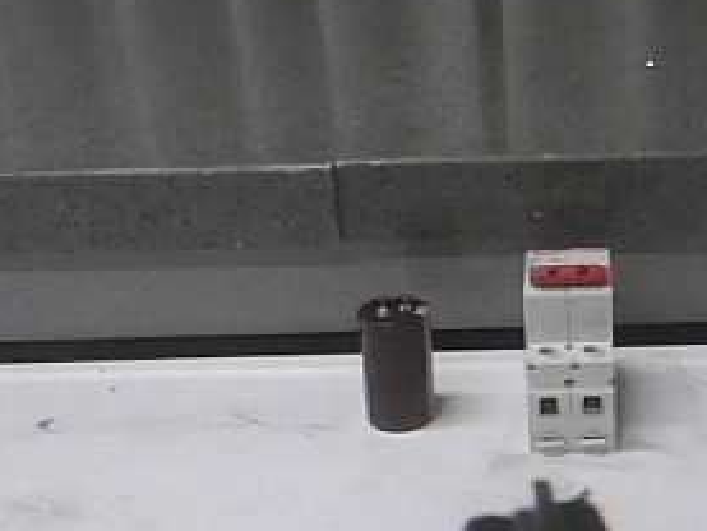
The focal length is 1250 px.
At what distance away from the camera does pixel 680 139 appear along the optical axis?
1.868ft

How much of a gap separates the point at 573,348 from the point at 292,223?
154 millimetres

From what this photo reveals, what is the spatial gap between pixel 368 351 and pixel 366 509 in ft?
0.235

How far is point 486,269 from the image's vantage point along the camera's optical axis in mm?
586

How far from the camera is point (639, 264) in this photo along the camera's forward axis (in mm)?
575

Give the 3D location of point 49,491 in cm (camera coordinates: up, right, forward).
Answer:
(-9.1, -12.0, 52.8)

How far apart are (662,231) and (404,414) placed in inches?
5.68

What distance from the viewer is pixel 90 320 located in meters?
0.627

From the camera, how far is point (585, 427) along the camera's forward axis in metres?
0.500

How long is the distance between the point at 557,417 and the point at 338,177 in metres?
0.154

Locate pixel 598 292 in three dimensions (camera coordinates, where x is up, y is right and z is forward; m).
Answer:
(-0.011, 0.098, 0.494)

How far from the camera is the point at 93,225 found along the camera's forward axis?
60.1 cm

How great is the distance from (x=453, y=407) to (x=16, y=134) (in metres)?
0.273

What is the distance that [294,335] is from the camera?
0.618m

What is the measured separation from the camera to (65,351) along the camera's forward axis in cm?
63.7

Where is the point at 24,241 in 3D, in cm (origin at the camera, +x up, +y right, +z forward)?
(1.1, -15.1, 61.0)

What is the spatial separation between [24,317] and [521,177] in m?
0.250

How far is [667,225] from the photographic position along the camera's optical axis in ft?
1.829
